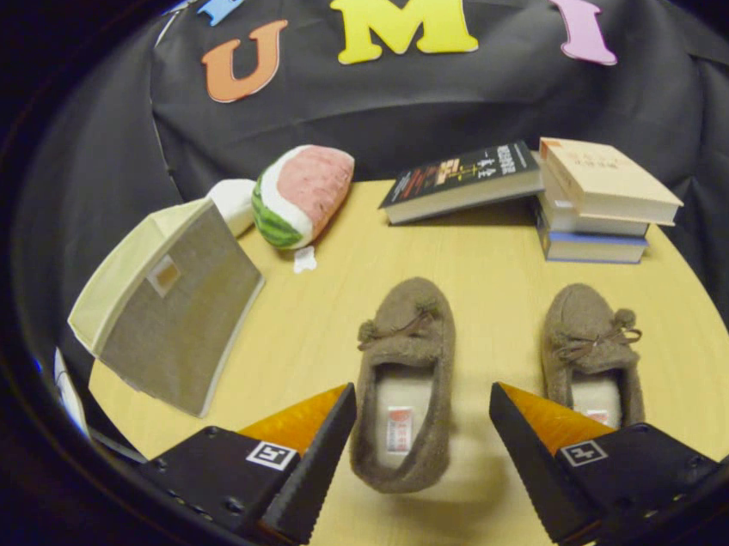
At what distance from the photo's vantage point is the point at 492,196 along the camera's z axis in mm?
355

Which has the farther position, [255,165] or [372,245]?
[255,165]

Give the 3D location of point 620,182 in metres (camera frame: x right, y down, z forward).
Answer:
(0.337, -0.146, 0.234)

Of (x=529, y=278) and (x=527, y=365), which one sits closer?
(x=527, y=365)

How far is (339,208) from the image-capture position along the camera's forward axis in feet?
1.83

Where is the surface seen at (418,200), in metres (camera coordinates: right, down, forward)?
(0.078, -0.127, 0.403)

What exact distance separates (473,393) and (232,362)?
264mm

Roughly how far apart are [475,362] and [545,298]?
127 millimetres

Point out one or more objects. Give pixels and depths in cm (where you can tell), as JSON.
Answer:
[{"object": "storage box", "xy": [169, 313]}, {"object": "dark book", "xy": [465, 181], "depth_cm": 36.9}, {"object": "watermelon-slice plush", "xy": [303, 195], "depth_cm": 42.6}]

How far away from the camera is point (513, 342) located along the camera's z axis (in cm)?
23.3

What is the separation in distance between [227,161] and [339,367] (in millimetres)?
854

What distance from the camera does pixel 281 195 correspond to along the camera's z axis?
410 mm

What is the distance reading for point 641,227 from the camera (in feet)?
0.77

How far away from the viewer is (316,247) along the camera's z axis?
0.45 m

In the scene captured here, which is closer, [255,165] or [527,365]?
[527,365]

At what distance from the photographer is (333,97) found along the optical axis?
0.59m

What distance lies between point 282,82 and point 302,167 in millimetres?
430

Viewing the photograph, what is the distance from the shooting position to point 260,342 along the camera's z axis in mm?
303
